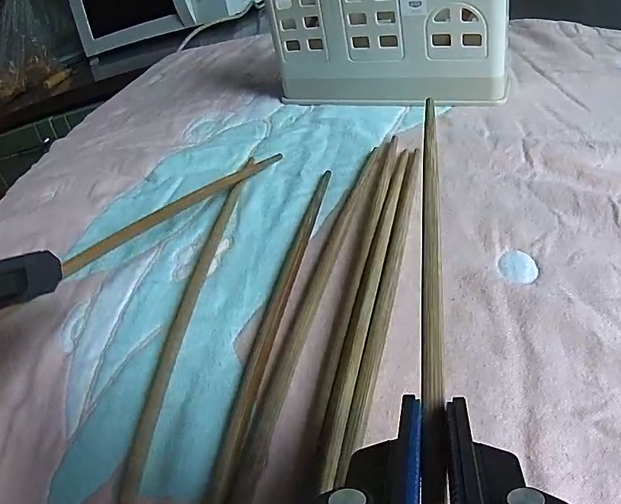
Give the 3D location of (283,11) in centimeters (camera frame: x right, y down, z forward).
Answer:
(-3.2, -19.4, 34.7)

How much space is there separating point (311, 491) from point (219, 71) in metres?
0.50

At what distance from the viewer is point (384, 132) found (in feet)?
1.07

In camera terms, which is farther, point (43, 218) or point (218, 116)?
point (218, 116)

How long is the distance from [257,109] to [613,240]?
0.32 m

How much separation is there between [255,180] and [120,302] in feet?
0.39

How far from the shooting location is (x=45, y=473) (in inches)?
7.18

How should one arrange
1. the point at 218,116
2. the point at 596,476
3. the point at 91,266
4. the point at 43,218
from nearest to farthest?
the point at 596,476
the point at 91,266
the point at 43,218
the point at 218,116

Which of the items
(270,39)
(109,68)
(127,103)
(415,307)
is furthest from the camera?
(109,68)

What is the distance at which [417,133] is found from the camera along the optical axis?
31.4cm

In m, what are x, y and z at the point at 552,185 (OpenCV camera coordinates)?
(0.135, -0.041, 0.240)

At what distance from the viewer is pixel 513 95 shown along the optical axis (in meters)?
0.34

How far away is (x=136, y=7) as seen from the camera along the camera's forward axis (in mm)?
871

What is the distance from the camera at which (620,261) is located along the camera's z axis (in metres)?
0.19

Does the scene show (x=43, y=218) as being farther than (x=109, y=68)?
No

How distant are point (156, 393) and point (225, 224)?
0.12m

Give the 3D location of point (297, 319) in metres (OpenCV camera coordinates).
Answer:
(-0.006, 0.030, 0.212)

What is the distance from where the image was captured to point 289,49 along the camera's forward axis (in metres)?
0.37

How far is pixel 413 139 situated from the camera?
1.011 ft

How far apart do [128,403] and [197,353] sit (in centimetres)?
4.2

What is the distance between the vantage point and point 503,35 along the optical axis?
0.30m

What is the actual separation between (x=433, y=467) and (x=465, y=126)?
261mm
